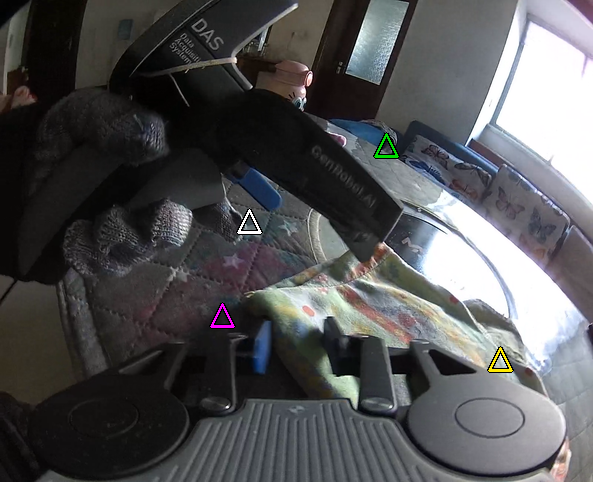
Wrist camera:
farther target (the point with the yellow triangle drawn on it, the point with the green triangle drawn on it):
point with the green triangle drawn on it
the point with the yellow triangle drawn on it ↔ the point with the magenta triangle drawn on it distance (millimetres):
231
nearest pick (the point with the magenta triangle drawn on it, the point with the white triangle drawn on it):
point with the magenta triangle drawn on it
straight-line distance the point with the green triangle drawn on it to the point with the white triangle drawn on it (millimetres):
1642
